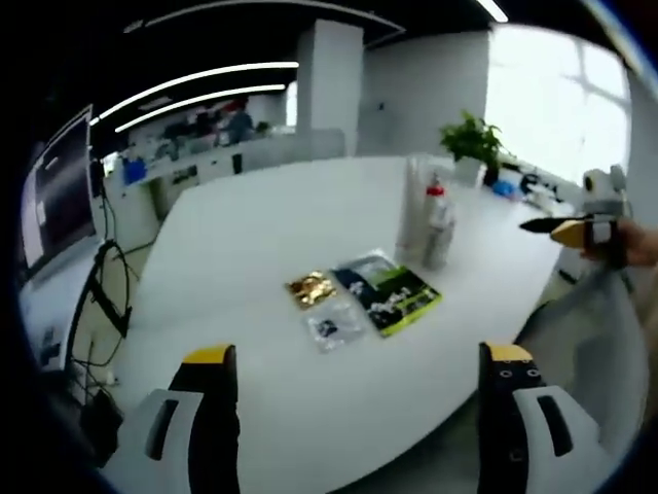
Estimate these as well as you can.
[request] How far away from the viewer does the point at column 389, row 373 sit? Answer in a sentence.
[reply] The point at column 389, row 373 lies at roughly 21.4 centimeters from the camera.
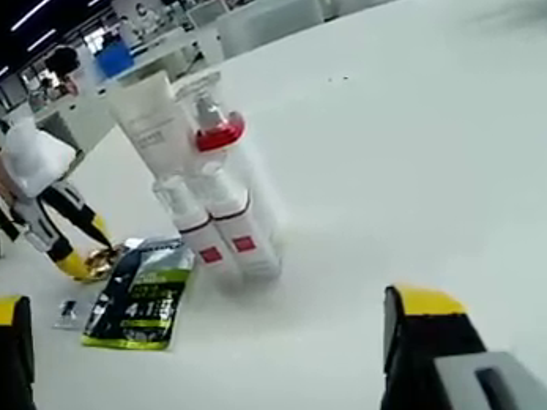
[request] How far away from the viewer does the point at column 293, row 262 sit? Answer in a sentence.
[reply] The point at column 293, row 262 lies at roughly 29.5 centimeters from the camera.
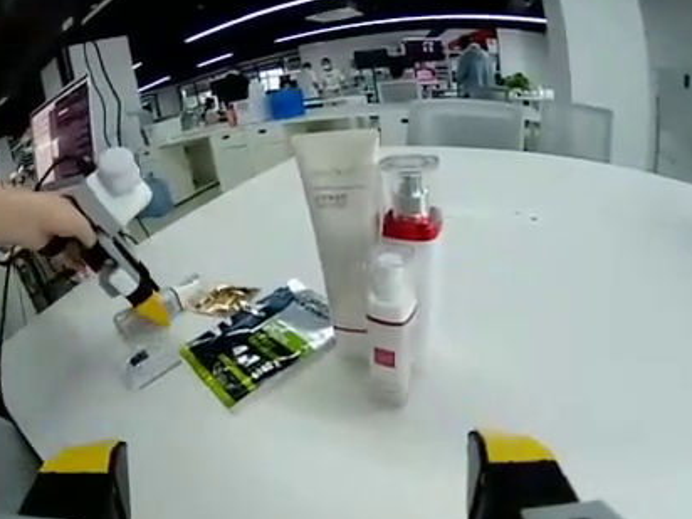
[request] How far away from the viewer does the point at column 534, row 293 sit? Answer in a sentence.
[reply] The point at column 534, row 293 lies at roughly 35.3 centimeters from the camera.
